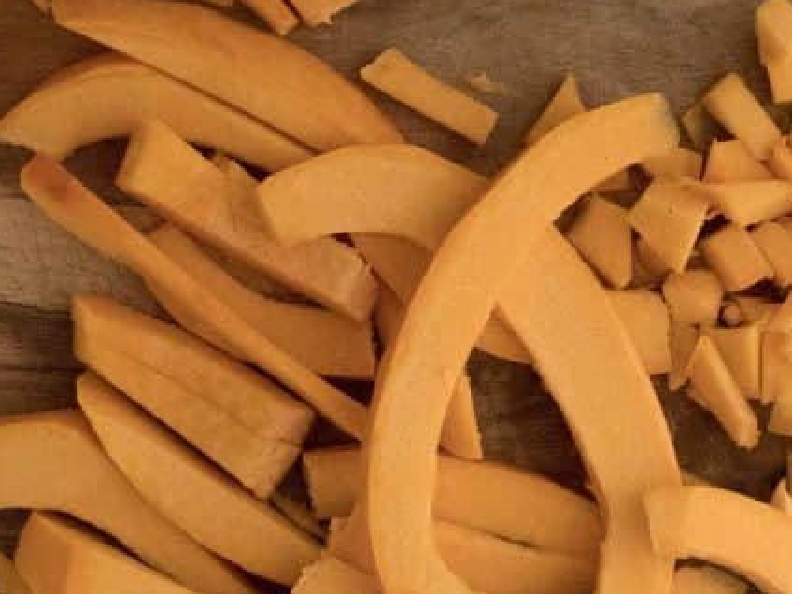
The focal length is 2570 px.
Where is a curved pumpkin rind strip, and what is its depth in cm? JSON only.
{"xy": [183, 286], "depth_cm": 63.9}
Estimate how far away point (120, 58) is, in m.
0.65
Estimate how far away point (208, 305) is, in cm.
63.9
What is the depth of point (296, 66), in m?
0.65
